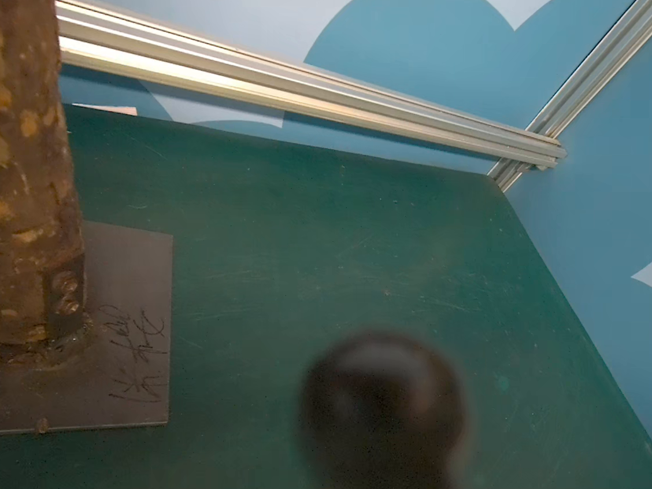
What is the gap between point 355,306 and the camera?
1.178ft

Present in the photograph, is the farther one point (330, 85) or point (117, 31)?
point (330, 85)

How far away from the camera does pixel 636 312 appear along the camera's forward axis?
0.48 metres

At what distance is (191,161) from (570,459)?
1.540 feet

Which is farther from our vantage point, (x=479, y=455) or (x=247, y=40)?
(x=247, y=40)

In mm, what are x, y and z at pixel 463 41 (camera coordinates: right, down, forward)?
(163, -214, 469)

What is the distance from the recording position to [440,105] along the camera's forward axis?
0.49m

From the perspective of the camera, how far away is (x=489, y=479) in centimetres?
30.5

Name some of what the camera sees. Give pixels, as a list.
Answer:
- blurred black cap (382, 396)

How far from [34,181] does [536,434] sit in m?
0.43

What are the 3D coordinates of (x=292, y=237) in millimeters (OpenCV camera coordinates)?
(-29, -3, 378)

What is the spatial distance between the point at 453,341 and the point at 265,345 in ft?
0.65

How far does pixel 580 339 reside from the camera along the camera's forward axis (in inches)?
19.22

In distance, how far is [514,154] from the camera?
55.2 centimetres

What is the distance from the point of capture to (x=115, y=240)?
1.005 feet

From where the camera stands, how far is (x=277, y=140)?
0.45 meters

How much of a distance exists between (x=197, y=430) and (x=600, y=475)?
41.8 cm
